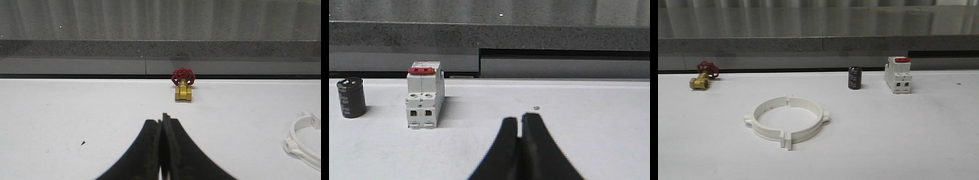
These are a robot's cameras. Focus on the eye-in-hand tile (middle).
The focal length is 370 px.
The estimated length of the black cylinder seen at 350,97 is 5 centimetres.
